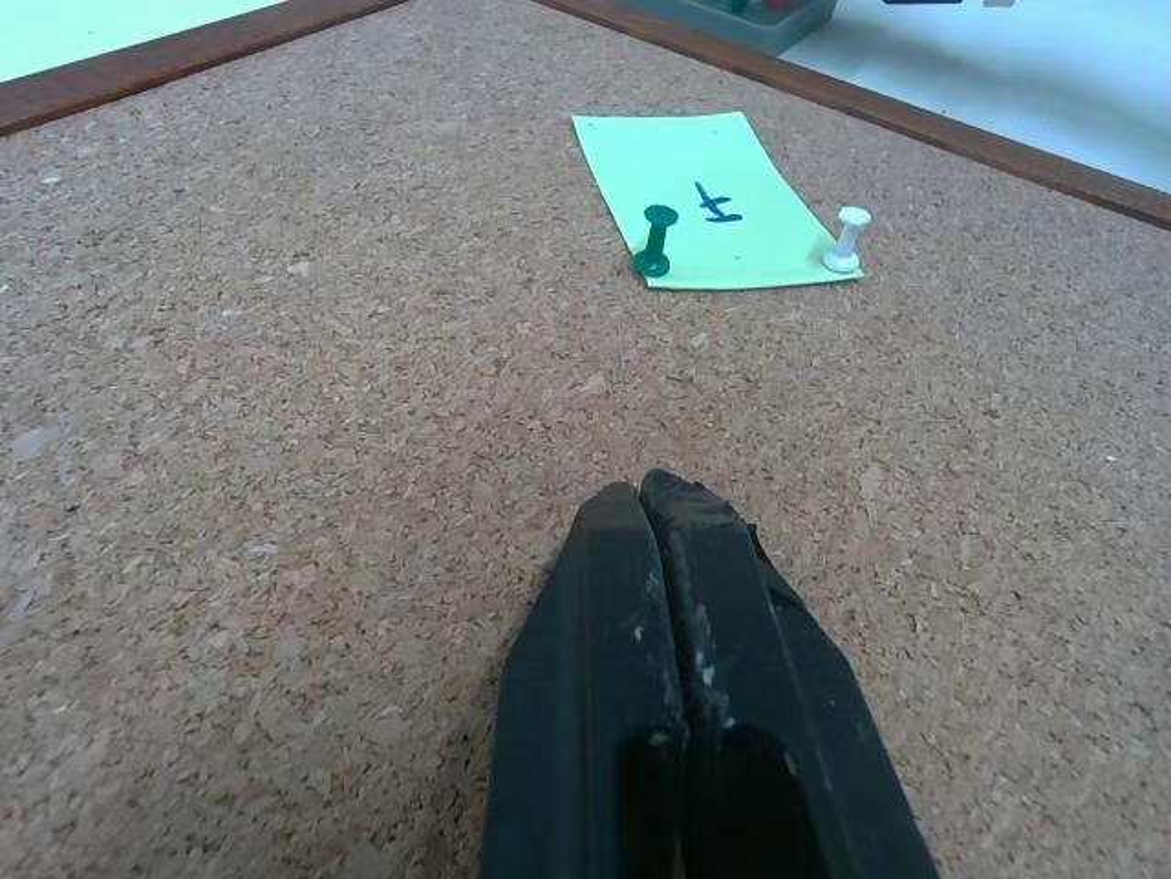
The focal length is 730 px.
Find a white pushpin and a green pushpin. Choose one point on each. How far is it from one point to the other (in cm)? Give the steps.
White pushpin: at (846, 240), depth ≈ 15.9 cm
Green pushpin: at (654, 244), depth ≈ 14.7 cm
Gap in the image plane ≈ 4.4 cm
Depth gap = 15.9 − 14.7 = 1.2 cm
Straight-line distance = √(gap in the image plane² + depth gap²) = √(4.4² + 1.2²) = 4.6 cm
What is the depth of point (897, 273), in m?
0.16
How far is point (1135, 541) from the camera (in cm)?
11.9
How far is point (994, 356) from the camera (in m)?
0.15
